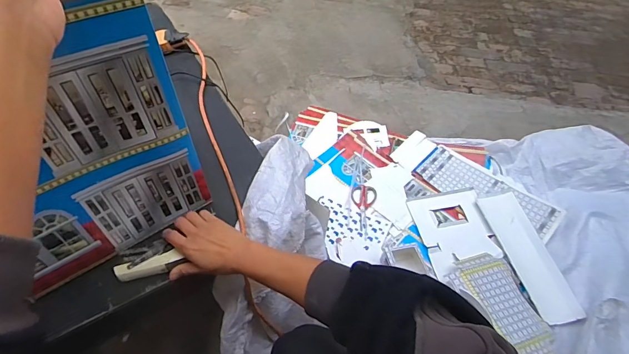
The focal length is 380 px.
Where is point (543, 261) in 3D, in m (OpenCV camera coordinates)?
(0.631, 0.234, 1.047)

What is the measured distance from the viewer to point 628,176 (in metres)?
1.113

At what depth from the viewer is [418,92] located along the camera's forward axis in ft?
5.180

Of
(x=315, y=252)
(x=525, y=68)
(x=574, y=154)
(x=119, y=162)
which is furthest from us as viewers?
(x=525, y=68)

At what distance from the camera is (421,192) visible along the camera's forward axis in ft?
4.023

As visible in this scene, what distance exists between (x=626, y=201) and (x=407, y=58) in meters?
1.025

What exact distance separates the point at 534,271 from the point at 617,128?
2.415 ft

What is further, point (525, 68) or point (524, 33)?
point (524, 33)

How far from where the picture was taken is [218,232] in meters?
0.574

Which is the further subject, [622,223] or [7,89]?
[622,223]

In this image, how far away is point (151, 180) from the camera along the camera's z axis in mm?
566

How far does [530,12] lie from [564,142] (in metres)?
1.318

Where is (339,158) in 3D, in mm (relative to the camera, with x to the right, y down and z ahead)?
(86, -65, 1322)

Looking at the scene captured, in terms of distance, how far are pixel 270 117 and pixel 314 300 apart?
1.091 meters

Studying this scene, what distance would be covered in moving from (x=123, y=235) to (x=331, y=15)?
173.2cm

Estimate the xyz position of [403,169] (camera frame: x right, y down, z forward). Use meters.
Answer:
(0.302, -0.026, 1.291)

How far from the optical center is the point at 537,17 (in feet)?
6.833

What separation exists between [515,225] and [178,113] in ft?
3.309

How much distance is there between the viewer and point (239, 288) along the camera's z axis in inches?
25.52

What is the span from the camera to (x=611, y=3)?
2166 mm

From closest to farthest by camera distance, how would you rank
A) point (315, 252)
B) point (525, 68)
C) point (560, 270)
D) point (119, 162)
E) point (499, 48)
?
point (119, 162)
point (315, 252)
point (560, 270)
point (525, 68)
point (499, 48)

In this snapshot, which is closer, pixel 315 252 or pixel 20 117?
pixel 20 117

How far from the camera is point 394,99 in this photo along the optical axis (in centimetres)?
153.7
